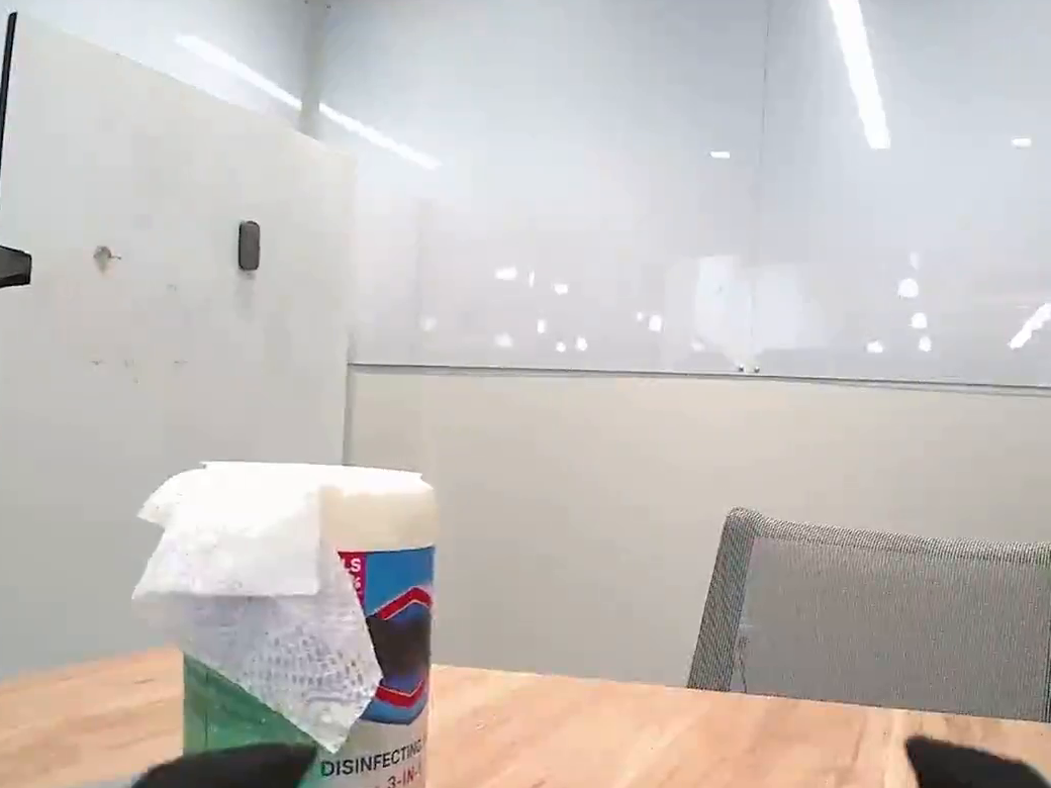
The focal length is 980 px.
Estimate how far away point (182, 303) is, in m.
2.320
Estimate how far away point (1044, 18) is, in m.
2.476
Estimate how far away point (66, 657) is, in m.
2.056
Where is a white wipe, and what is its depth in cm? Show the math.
Pixel: (244, 580)
Endpoints: (207, 465), (280, 715)
Apparent size = sqrt((280 - 207)**2 + (715 - 465)**2) = 260 px
True size ~ 10.5 cm
Depth = focal length * true size / apparent size = 980 * 10.5 / 260 = 39.6 cm
